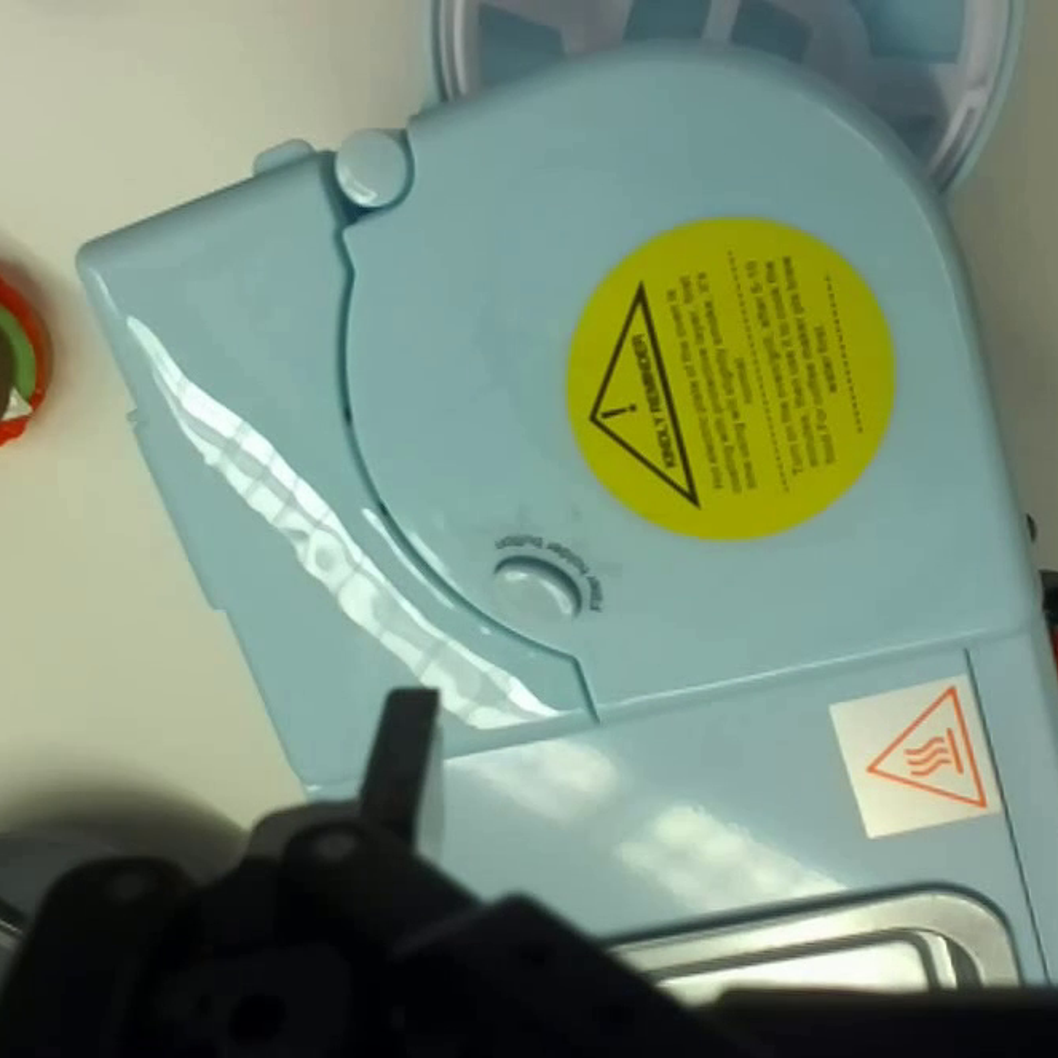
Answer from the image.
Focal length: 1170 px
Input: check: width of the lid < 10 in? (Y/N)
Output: Y.
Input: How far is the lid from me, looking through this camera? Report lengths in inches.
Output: 10 in.
